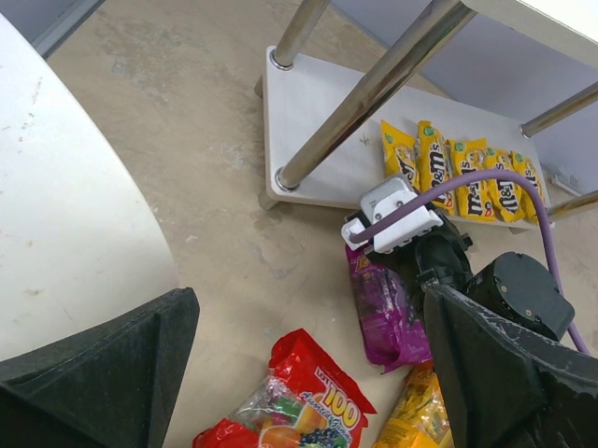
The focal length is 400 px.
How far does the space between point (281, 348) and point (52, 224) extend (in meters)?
0.253

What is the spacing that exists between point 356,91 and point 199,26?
1.103 feet

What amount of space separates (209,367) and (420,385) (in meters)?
0.243

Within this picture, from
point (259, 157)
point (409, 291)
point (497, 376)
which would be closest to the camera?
point (497, 376)

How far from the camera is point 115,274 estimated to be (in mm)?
201

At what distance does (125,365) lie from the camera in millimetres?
100

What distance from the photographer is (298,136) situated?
0.467 metres

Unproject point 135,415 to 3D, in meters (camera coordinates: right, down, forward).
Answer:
(-0.041, 0.049, 0.105)

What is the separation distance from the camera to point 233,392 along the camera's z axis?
16.29 inches

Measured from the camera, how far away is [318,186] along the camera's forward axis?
0.456 m

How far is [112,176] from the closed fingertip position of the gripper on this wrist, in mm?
112

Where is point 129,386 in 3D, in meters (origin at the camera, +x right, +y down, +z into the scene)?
(-0.042, 0.040, 0.102)

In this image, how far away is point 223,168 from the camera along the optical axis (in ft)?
1.601

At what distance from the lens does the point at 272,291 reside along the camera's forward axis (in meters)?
0.465

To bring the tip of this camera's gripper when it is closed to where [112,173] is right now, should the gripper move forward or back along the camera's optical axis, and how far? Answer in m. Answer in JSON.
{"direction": "forward", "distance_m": 0.045}

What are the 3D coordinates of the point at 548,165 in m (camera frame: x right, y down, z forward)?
(0.518, -0.121, 0.788)

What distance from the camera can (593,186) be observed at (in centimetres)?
81.2

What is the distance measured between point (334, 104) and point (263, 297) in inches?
10.03

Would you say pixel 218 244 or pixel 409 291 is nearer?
pixel 409 291

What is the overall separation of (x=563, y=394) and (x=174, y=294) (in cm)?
11.0

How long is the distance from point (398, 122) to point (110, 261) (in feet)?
1.455

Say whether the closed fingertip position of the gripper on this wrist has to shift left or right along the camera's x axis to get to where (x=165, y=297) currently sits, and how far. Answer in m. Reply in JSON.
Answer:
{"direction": "left", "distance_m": 0.047}

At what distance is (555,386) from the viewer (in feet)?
0.208

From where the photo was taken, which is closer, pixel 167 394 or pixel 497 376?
pixel 497 376

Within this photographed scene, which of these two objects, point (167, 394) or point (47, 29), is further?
point (47, 29)

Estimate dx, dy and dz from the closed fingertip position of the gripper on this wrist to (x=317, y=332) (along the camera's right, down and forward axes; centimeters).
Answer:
(1.7, 10.2, 32.3)

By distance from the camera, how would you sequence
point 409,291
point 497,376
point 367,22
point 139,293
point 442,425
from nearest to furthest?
point 497,376 < point 139,293 < point 409,291 < point 442,425 < point 367,22
